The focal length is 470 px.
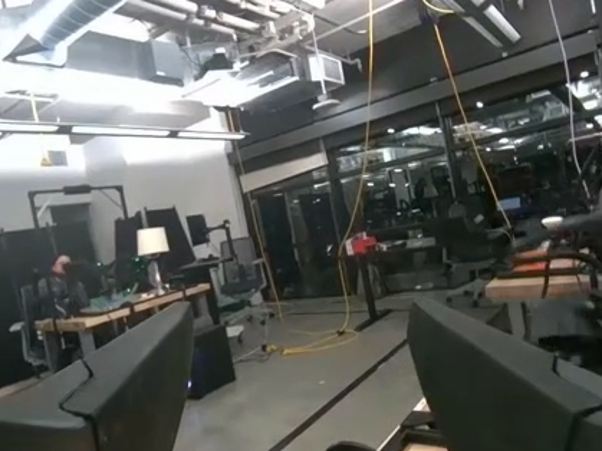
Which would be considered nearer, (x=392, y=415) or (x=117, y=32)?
(x=392, y=415)

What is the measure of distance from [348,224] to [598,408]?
208.53 inches

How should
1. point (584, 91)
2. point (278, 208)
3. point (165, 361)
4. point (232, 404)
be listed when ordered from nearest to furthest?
point (165, 361) < point (232, 404) < point (584, 91) < point (278, 208)

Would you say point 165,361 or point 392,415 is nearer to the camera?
point 165,361

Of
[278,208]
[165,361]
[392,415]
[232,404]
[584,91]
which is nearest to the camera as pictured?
[165,361]

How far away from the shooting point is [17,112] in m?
4.271

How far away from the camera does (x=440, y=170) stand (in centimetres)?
485.1

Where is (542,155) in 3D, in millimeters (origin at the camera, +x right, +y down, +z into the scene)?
(2203, -635, 4453)

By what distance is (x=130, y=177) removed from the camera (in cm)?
507.1

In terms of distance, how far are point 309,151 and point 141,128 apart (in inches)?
73.88

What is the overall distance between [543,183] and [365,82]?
200.4cm

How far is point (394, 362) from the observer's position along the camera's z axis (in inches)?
152.33

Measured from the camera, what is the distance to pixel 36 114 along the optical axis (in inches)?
168.69

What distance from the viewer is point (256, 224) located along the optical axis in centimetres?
577.0

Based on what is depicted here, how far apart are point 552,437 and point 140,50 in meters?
4.257

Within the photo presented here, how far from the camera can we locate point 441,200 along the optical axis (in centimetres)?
488.0

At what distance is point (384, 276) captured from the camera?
5.349m

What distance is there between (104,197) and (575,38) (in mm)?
4676

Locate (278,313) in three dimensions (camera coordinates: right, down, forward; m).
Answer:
(-0.298, 1.114, 5.830)

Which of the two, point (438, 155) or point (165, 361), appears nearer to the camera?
point (165, 361)

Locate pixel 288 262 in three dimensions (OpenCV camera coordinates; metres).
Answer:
(-0.167, 0.448, 5.668)

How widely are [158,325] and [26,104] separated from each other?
16.708 ft

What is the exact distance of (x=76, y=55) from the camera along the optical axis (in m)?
3.440
